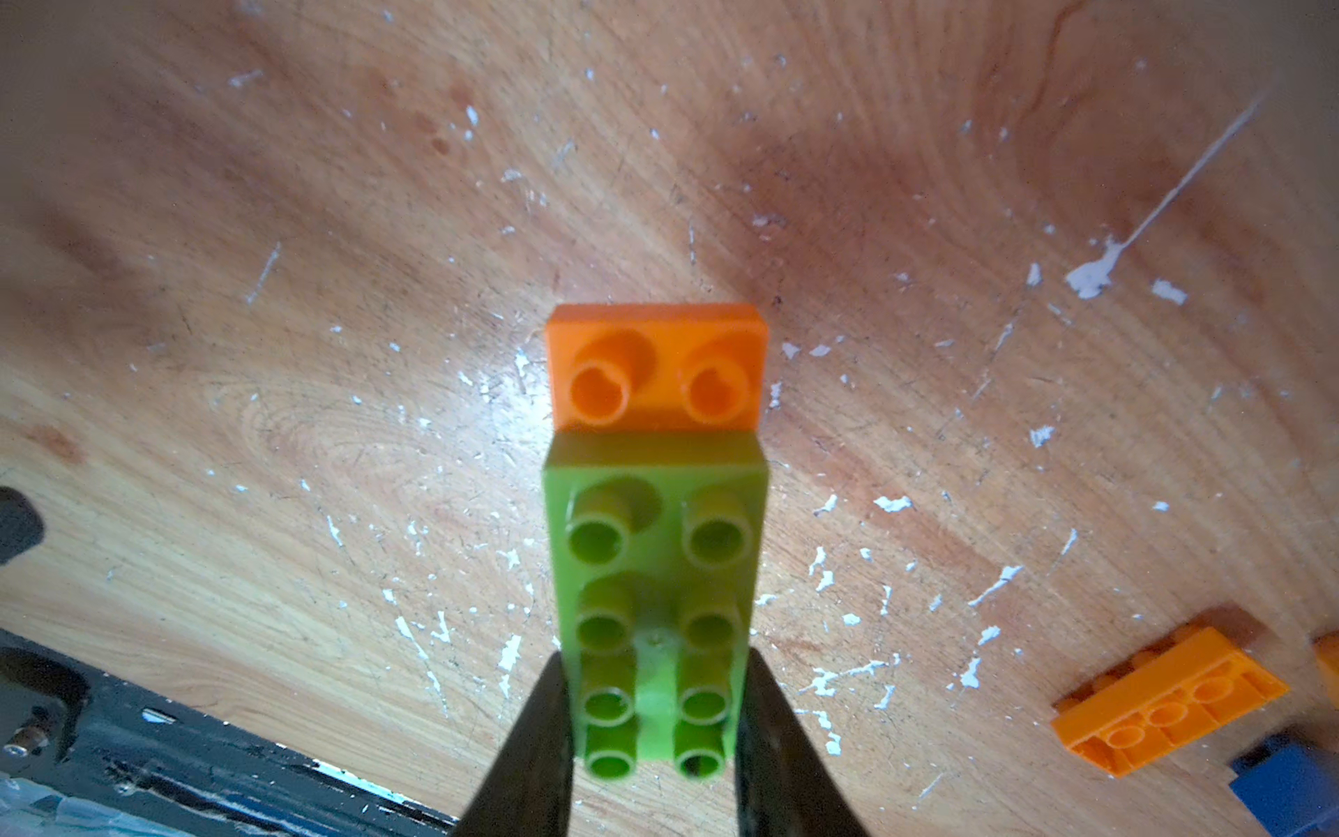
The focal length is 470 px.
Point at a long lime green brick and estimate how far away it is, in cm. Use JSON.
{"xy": [653, 501], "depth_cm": 7.0}
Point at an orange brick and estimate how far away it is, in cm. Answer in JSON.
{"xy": [630, 364], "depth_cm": 7.1}
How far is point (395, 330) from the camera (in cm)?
13.3
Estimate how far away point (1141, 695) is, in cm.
16.7
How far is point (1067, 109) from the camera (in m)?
0.105
